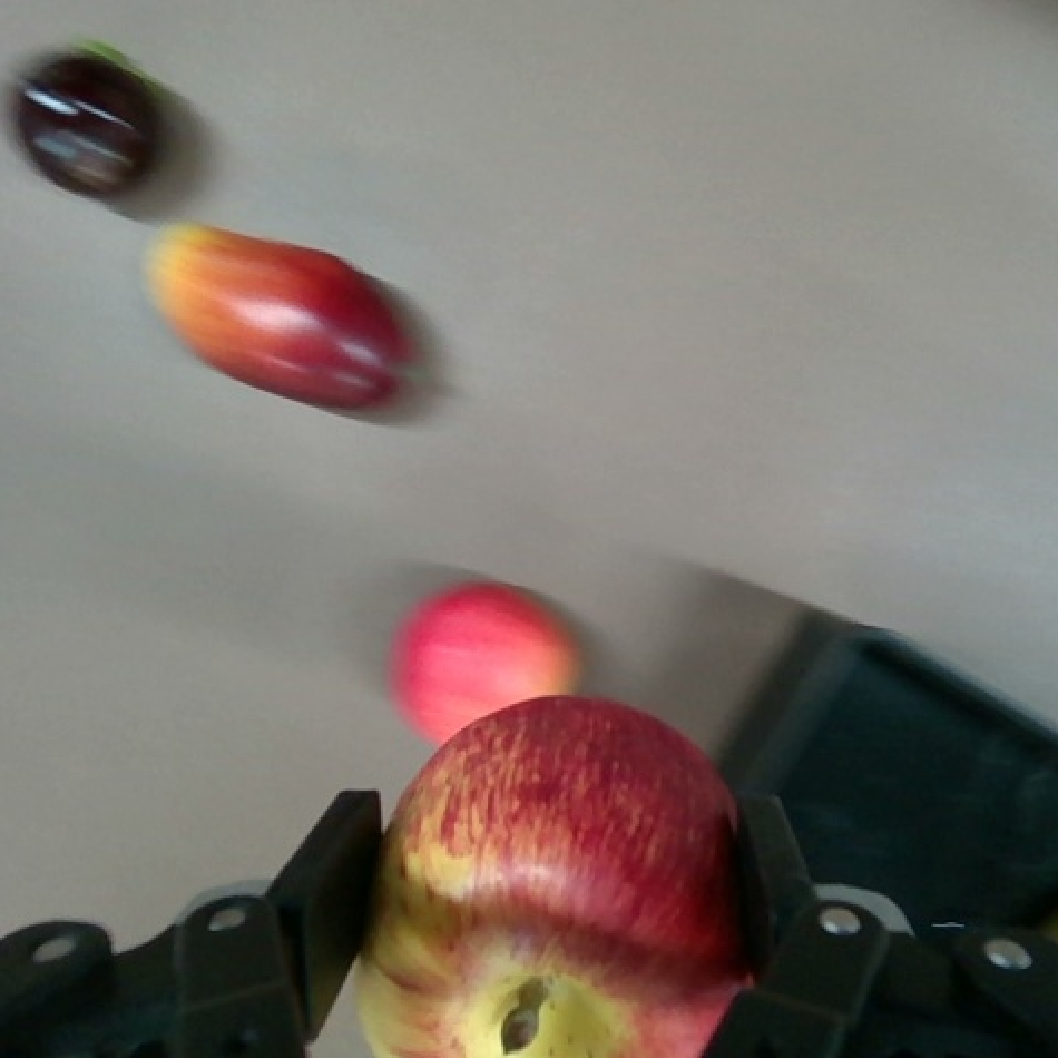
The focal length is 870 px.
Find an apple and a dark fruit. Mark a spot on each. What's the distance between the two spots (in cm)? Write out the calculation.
Apple: pixel (555, 912), depth ≈ 12.7 cm
Dark fruit: pixel (85, 112), depth ≈ 36.2 cm
Offset across the image ≈ 31.7 cm
Depth offset = 36.2 - 12.7 = 23.5 cm
Distance = √(offset across the image² + depth offset²) = √(31.7² + 23.5²) = 39.5 cm
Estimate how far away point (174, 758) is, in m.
0.44
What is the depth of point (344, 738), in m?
0.44
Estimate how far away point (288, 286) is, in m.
0.36
